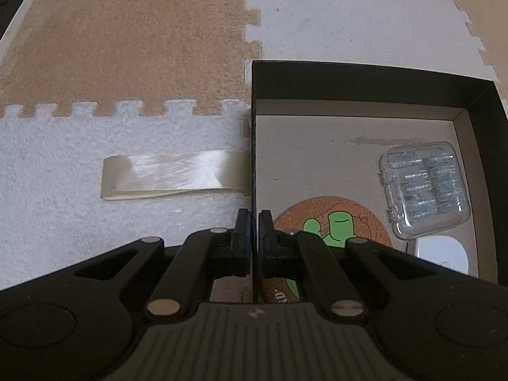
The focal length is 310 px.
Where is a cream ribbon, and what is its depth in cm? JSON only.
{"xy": [172, 175], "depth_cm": 22.5}
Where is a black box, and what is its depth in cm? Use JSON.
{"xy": [502, 132], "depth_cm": 18.8}
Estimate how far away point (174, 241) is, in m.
0.211
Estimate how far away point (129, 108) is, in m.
0.253
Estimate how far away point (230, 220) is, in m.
0.220
